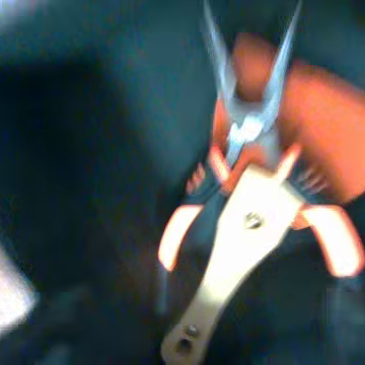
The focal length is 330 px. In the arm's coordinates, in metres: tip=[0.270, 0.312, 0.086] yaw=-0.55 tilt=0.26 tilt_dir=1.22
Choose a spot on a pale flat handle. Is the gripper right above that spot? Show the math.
Pale flat handle: pixel (237, 243)
Going straight down, the gripper lands at: (218, 220)
Error right in the image ≈ 0.011 m
Error up in the image ≈ -0.012 m
Image right, in the arm's axes = (cos(yaw), sin(yaw)) = (cos(-0.55), sin(-0.55)) = (0.853, -0.523)
Image up, in the arm's axes = (-sin(yaw), cos(yaw)) = (0.523, 0.853)
Move = error right × image right + error up × image up = 0.011 × (0.853, -0.523) + (-0.012) × (0.523, 0.853) = (0.003, -0.016) m
Goal = tip + move = (0.270, 0.312) + (0.003, -0.016) = (0.273, 0.296) m
Length of the move = √(0.003² + (-0.016)²) = 0.016 m
Lined up (within 0.02 m)? 0.016 < 0.02, so yes
